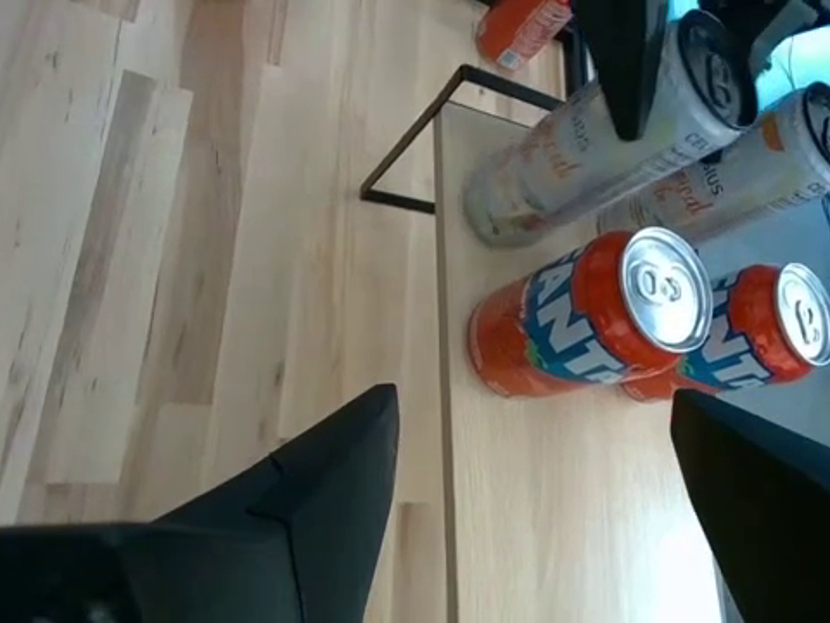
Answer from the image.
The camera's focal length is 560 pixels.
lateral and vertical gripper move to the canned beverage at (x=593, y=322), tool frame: Right: 28 mm / down: 28 mm
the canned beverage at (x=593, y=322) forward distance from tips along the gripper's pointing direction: 114 mm
